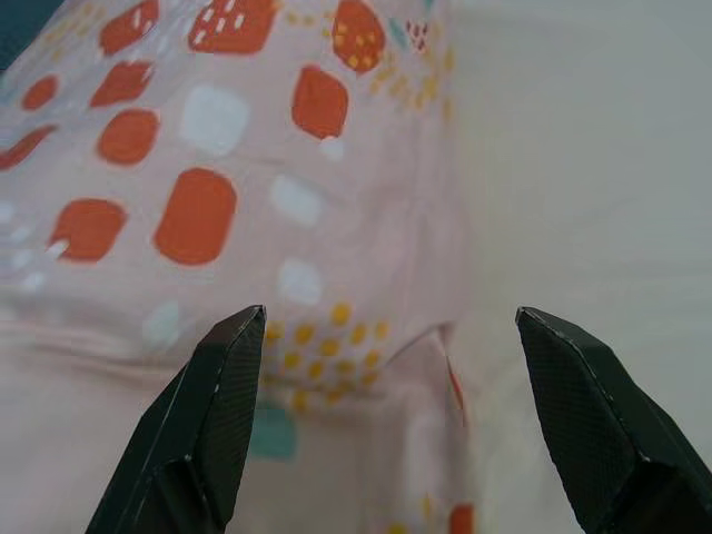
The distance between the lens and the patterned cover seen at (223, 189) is 6 inches.
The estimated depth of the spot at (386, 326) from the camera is 7 inches.
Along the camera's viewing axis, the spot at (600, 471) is 3 inches out.
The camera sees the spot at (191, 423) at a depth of 3 inches.
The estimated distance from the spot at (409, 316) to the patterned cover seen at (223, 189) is 4 inches.
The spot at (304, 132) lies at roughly 7 inches from the camera.
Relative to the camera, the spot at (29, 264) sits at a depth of 5 inches.
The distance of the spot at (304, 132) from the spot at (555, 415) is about 5 inches.
